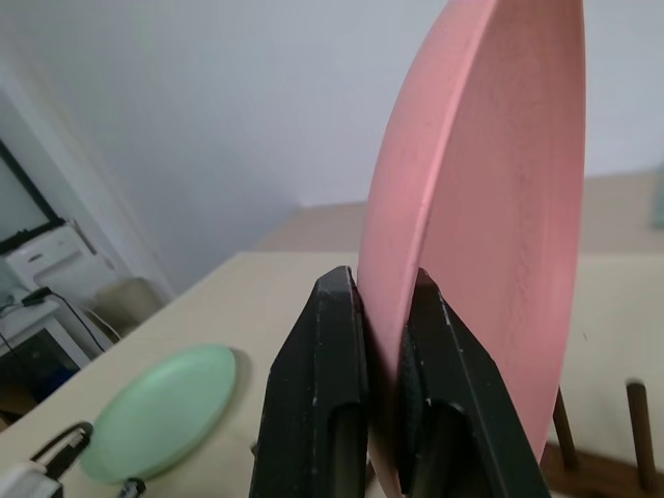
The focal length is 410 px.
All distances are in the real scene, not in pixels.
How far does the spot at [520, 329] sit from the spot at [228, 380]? It comes to 39 cm.
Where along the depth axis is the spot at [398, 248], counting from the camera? Roughly 7 cm from the viewpoint.
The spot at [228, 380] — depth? The spot at [228, 380] sits about 49 cm away.
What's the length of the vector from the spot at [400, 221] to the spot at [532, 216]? Close to 15 cm.
